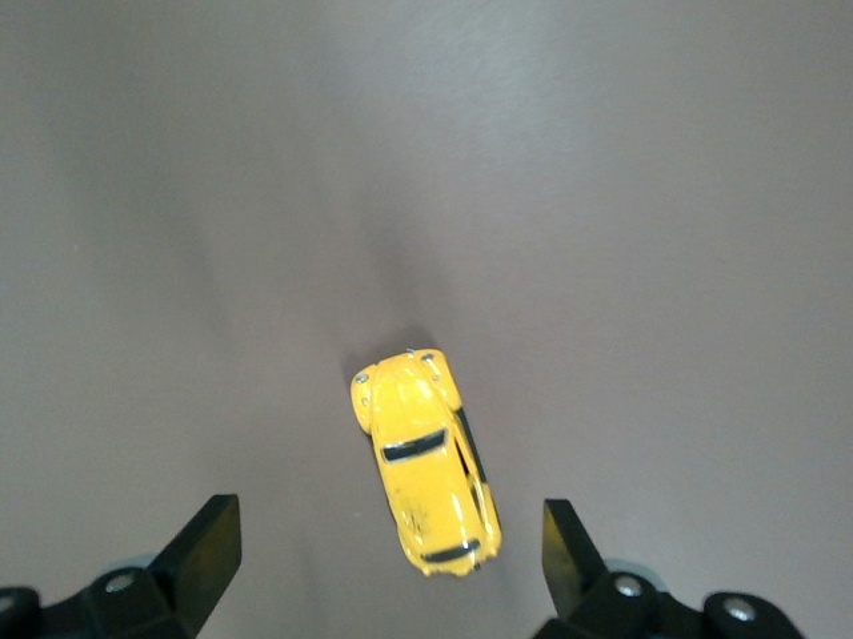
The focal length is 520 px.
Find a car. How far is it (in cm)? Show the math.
Position in the image: (423, 458)
Edges: (391, 357), (466, 574)
Size in the image = √((466 - 391)² + (574 - 357)²) = 230 px
Real size ≈ 9.9 cm
Depth = focal length · real size / size in the image = 520 · 9.9 / 230 = 22.4 cm
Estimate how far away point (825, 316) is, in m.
0.241
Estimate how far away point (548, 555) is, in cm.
14.0
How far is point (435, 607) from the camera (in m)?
0.253
